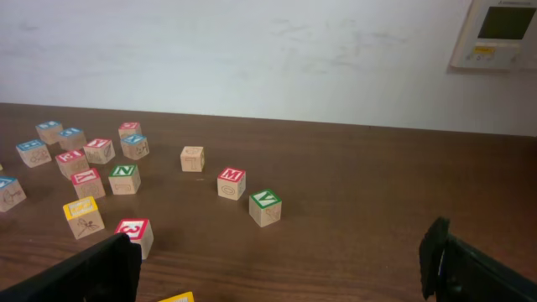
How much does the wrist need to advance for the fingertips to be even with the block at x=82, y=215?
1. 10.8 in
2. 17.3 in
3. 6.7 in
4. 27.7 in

3.

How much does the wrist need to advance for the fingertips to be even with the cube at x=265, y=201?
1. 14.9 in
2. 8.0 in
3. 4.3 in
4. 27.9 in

2.

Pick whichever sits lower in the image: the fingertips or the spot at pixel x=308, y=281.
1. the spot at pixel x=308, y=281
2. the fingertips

1.

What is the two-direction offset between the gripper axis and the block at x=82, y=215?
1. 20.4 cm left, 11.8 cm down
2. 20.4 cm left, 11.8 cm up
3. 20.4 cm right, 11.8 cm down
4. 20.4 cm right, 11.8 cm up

1.

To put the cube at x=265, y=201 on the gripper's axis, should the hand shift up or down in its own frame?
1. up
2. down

2.

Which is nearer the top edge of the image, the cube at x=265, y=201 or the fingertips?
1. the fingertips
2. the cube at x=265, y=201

2.

